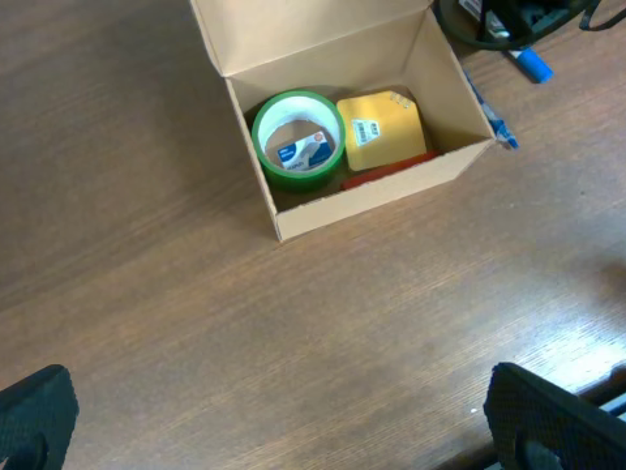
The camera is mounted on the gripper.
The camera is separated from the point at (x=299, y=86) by 0.418 m.
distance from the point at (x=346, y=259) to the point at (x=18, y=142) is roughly 0.386 m
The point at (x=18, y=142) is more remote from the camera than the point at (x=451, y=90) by 0.075 m.
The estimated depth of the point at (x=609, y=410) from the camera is 0.386 m.
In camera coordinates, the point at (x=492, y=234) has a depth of 0.434 m.
